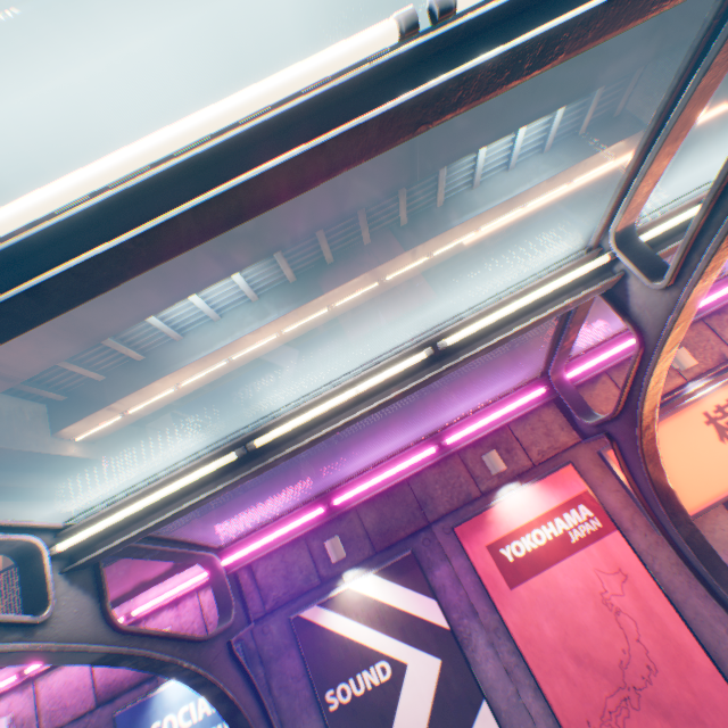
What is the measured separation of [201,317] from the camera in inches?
590

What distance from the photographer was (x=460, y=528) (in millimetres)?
7043

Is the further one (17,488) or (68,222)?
(17,488)

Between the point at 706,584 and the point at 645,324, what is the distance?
14.6 ft

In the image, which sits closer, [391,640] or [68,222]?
[68,222]

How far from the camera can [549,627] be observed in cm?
633

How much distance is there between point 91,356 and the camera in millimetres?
14078

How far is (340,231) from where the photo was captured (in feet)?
47.5

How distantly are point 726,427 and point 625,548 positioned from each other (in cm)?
304

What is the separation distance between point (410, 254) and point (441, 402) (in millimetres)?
9106

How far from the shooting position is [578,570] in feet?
21.5

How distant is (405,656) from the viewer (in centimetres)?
647

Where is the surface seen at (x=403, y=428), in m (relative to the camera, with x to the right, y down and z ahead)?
(0.86, 1.41, 8.00)

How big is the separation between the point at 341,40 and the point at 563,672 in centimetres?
1423

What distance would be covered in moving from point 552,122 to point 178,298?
15.8m

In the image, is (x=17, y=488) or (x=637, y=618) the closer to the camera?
(x=637, y=618)

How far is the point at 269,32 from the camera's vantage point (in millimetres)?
8430

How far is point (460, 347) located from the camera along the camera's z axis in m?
4.24

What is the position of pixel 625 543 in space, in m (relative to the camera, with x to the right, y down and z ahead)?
(4.73, 3.25, 6.59)

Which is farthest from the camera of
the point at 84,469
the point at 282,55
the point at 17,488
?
the point at 84,469

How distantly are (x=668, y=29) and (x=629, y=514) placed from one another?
14.9 meters

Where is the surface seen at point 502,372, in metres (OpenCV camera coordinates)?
(3.08, 0.19, 8.12)

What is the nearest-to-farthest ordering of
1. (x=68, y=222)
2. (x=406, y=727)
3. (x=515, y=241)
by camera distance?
(x=68, y=222)
(x=406, y=727)
(x=515, y=241)
